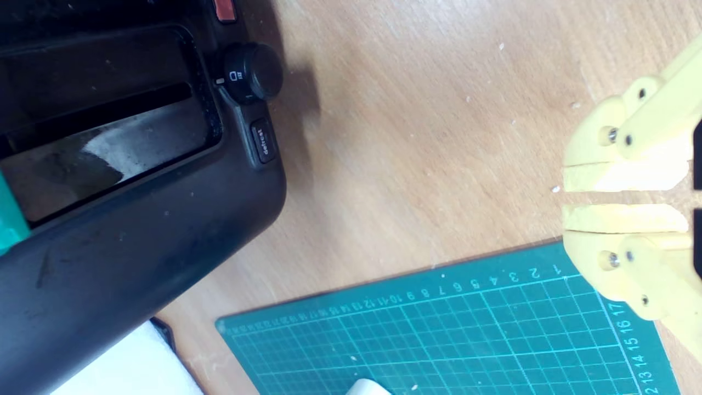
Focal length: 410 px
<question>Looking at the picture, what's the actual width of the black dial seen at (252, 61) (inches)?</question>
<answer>Just about 1.5 inches.</answer>
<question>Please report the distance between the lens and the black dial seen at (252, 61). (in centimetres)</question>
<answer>24.7 centimetres, roughly.</answer>
